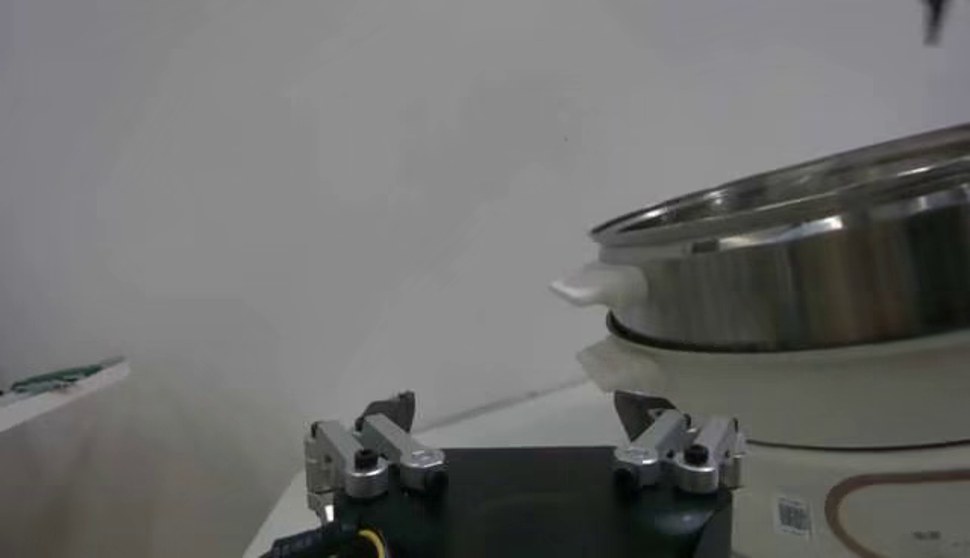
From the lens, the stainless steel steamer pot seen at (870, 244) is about 8.8 inches away.
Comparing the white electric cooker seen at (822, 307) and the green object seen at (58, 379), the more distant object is the green object.
